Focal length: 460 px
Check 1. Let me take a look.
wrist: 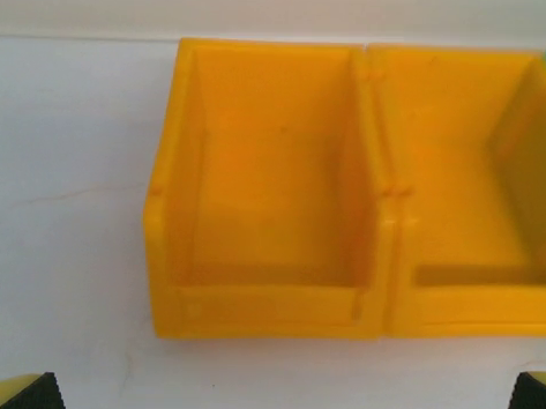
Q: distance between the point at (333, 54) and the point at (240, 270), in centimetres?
14.8

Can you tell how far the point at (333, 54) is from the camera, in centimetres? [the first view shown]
29.3

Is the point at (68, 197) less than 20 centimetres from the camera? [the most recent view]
no

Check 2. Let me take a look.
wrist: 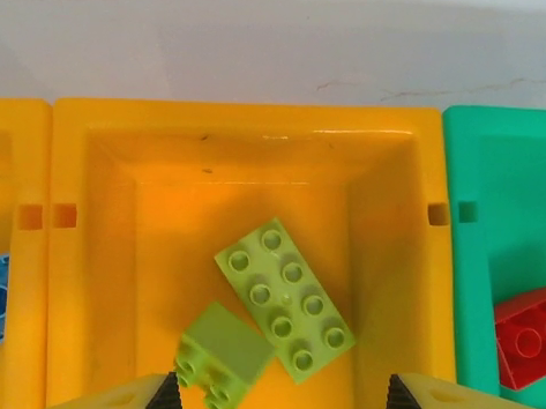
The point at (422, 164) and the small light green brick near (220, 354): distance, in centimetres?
9.9

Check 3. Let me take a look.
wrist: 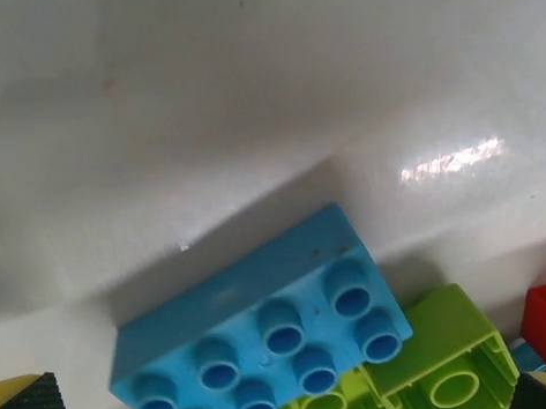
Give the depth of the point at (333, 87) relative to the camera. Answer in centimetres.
9.3

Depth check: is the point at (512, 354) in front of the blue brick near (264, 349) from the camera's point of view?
no

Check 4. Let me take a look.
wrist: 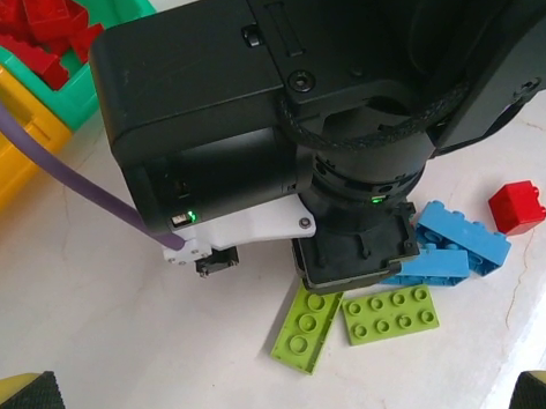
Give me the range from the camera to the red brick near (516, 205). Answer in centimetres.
32.2

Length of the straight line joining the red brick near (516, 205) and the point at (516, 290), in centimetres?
6.4

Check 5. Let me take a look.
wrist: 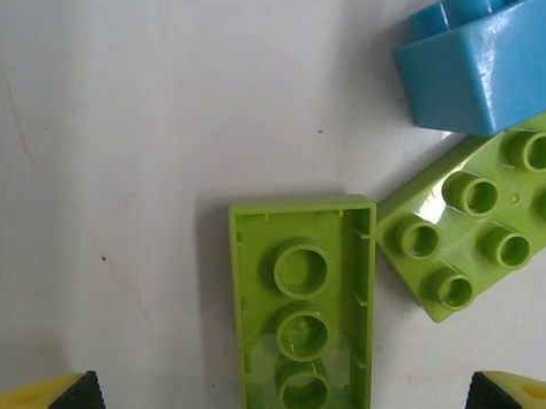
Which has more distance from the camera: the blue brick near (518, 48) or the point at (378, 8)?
point at (378, 8)

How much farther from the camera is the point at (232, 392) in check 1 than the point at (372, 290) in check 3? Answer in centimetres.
15.1

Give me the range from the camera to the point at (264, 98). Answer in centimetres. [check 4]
12.5

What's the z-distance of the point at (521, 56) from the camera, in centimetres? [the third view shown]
9.7

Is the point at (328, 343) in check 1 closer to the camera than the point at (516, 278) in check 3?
no

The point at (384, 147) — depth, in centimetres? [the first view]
24.4

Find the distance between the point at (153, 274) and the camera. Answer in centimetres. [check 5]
11.1

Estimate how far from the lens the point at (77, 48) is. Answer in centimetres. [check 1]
41.2

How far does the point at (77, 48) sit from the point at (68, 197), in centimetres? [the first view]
17.0

